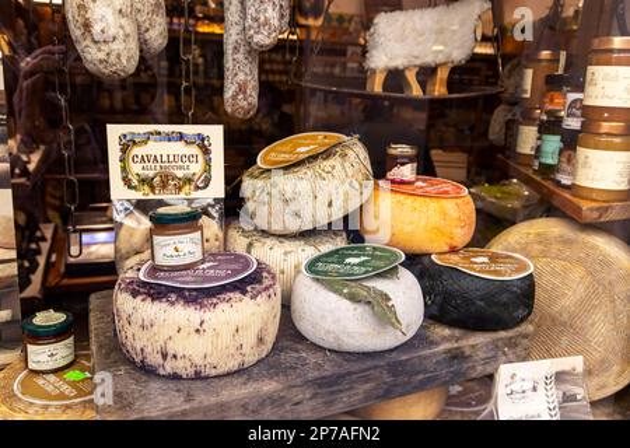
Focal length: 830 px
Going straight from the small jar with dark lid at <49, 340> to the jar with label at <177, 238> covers twenty-two centimetres.
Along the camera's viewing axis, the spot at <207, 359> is eighty-five centimetres out.
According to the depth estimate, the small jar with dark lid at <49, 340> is ninety-six centimetres from the camera.
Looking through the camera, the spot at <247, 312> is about eighty-six centimetres away.
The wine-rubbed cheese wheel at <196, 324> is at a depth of eighty-four centimetres.
